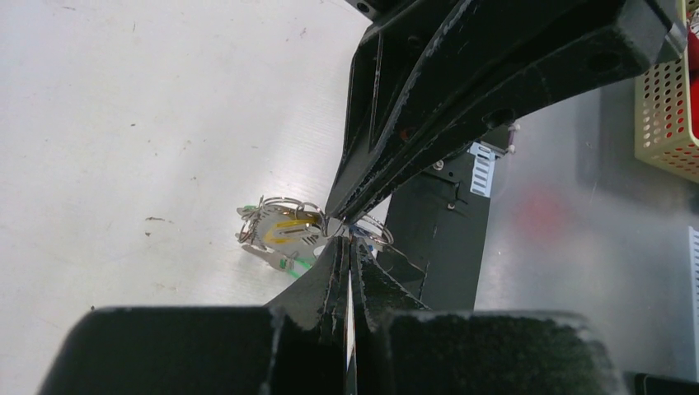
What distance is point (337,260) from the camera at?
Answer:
11.2 centimeters.
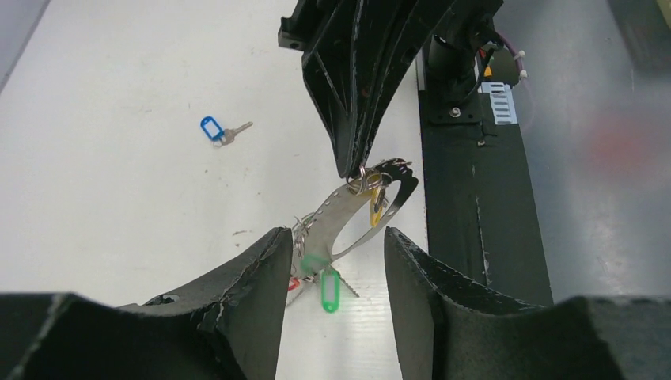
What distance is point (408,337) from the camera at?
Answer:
9.7 centimeters.
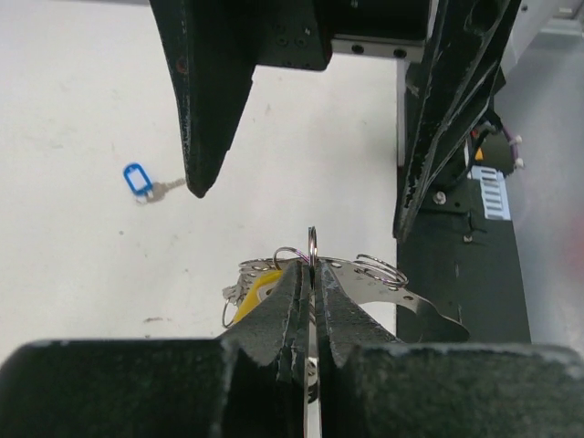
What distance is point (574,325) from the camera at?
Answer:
37.0 centimeters.
